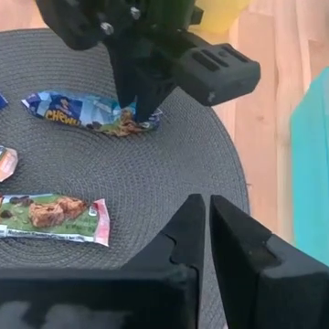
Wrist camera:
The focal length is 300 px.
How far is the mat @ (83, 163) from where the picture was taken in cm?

27.9 centimetres.

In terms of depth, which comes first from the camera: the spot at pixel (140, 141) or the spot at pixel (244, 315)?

The spot at pixel (244, 315).

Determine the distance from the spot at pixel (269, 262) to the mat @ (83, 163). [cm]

24.0 centimetres.

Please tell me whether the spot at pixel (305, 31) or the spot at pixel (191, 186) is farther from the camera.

The spot at pixel (305, 31).

